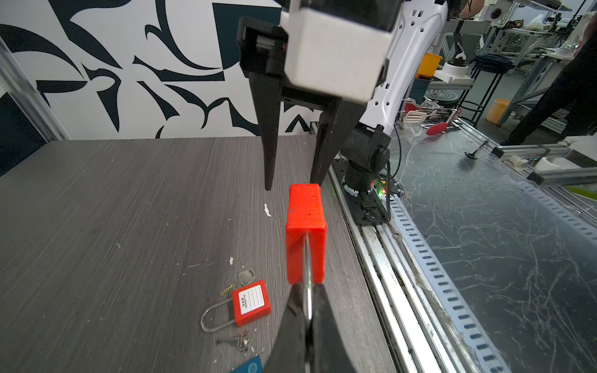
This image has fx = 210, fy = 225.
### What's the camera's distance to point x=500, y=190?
~0.504 meters

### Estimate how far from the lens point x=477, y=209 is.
~0.453 meters

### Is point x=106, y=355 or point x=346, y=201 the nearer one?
point x=106, y=355

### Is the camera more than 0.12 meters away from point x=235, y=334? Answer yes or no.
yes

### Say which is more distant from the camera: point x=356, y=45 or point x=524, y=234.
point x=524, y=234

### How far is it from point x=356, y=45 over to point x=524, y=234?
~0.558 meters

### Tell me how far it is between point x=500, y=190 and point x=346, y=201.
~0.388 meters

